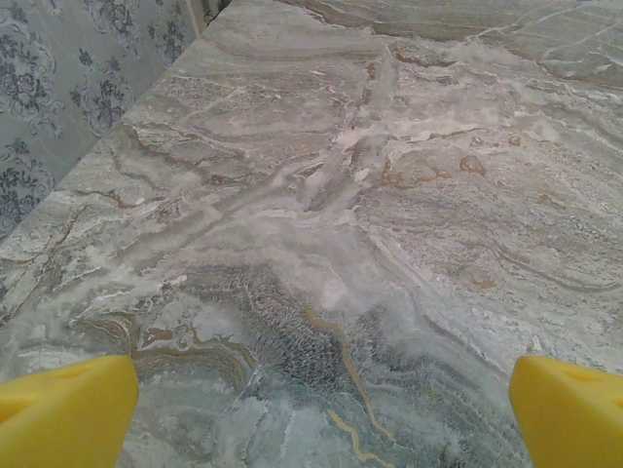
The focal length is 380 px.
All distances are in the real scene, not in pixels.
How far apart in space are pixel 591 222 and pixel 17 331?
0.270 metres

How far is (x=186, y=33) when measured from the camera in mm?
422

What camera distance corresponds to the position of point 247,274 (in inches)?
7.03

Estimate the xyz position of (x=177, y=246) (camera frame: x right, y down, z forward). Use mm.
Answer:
(-70, 6, 192)

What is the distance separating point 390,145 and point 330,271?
0.093 meters

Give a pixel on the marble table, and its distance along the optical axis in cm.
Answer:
(321, 195), 20.5 cm

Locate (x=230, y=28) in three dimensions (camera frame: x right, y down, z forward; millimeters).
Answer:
(-77, -184, 340)

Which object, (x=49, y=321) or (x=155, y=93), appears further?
(x=155, y=93)

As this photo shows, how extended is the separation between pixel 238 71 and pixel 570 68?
0.237 m

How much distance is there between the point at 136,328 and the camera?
166mm

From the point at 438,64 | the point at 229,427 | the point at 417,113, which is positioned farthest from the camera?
the point at 438,64

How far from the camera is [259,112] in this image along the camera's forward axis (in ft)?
0.841

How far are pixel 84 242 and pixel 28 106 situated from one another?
148 mm

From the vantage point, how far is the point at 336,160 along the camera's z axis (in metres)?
0.221

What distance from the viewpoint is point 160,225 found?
0.661ft

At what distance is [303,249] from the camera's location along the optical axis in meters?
0.185

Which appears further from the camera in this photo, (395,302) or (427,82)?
(427,82)

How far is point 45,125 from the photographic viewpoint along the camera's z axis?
0.285 metres
